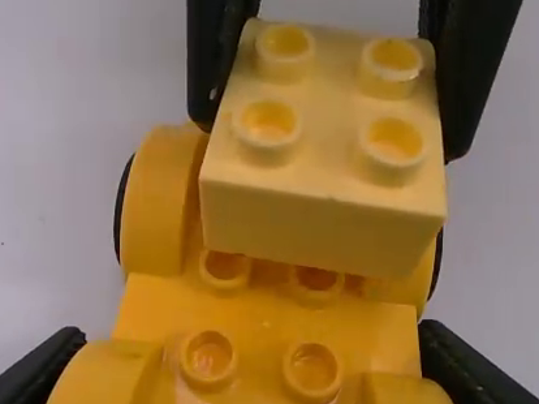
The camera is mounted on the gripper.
lateral/vertical alignment correction for the pale yellow two-by-two block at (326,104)
(in m) Round it. -> Adjust 0.01 m to the right and 0.05 m up.
How far from the camera would you say the pale yellow two-by-two block is in m? Round it. -> It's 0.08 m away.
